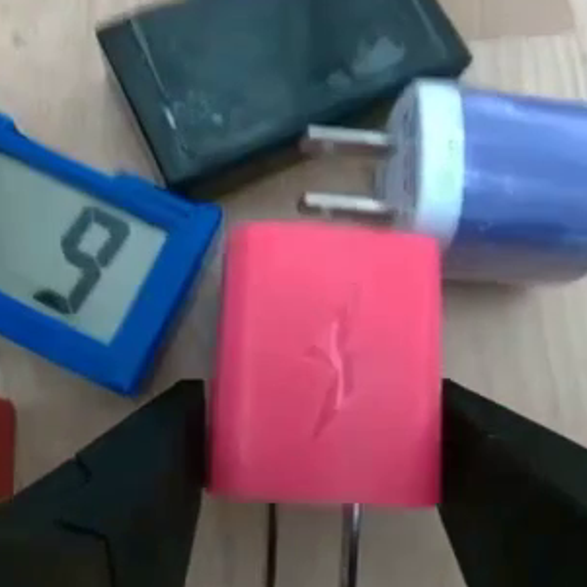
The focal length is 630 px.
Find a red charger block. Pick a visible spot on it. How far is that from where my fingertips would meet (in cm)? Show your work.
Where the fingertips would meet: pixel (312, 401), depth ≈ 10.9 cm
Red charger block: pixel (328, 381), depth ≈ 8.5 cm
Ahead = object depth - fingertip depth = 8.5 - 10.9 = -2.4 cm
Right of the fingertips ≈ 0.0 cm
Down from the fingertips ≈ -0.7 cm
Straight-line distance = √(ahead² + right² + down²) = √((-2.4)² + 0.0² + (-0.7)²) = 2.5 cm
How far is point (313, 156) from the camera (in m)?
0.13
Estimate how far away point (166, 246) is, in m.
0.11
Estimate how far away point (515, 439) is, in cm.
7.8
